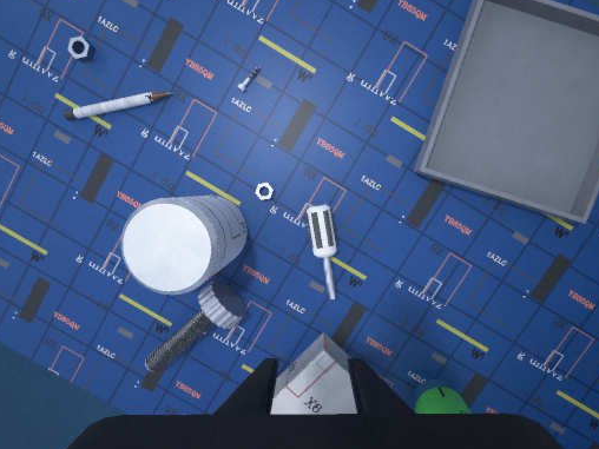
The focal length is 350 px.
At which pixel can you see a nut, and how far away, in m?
[270,191], 0.359 m

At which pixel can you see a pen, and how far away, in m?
(114,105), 0.360 m

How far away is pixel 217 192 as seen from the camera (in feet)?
1.220

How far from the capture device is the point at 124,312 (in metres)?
0.392

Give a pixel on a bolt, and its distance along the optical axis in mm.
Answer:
(216, 308), 334 mm

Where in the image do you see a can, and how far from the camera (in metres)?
(182, 242), 0.266 metres

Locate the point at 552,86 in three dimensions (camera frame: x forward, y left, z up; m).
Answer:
(0.336, -0.246, 0.133)

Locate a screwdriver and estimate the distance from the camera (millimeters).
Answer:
(323, 240), 344 millimeters

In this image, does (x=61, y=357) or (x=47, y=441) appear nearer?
(x=61, y=357)

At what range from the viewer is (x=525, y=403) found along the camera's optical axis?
37.2 centimetres

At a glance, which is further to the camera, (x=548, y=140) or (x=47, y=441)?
(x=47, y=441)

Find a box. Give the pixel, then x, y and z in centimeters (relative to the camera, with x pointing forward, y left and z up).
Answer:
(316,382), at (34.1, -1.7, -15.3)

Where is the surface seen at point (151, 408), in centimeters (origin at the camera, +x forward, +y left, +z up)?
(40.2, 16.4, -20.6)

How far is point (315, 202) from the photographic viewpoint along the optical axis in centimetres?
36.6

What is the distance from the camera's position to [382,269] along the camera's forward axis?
368mm

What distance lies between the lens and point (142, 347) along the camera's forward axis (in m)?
0.395

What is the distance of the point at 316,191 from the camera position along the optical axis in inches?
14.36

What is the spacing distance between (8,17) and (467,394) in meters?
0.612

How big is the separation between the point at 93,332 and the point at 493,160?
459 millimetres

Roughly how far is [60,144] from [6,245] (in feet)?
0.414

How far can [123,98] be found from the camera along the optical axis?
1.182 ft

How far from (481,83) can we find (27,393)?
73.07 inches
